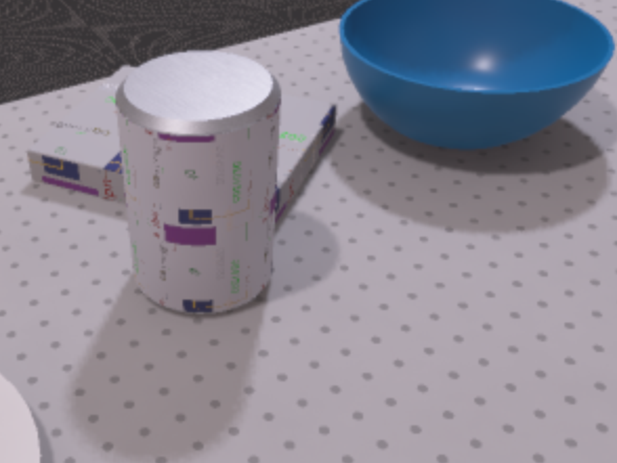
Question: What's the range from the camera to the bowl @ 471,55?
1) 29cm
2) 59cm
3) 14cm
4) 121cm
Answer: 2

Question: Judge whether the can @ 200,179 lies more than 20cm away from the camera.
1) Yes
2) No
Answer: 1

Question: Where along the depth axis is the surface at 490,53, counting from the camera?
1) 59cm
2) 86cm
Answer: 1

Question: Tell me how far it is between the bowl @ 471,55 and the can @ 200,179.
1) 31cm
2) 46cm
3) 14cm
4) 21cm
Answer: 1

